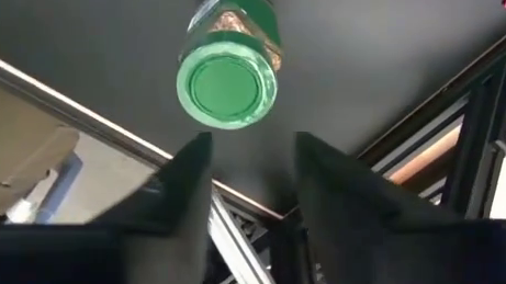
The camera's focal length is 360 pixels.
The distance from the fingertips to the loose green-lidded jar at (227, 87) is 0.050 m.
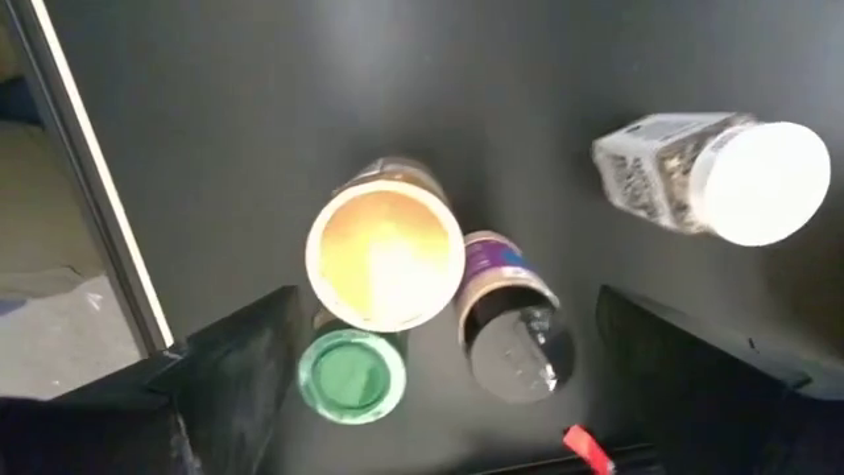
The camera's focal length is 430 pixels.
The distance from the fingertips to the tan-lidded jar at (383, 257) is 0.058 m.
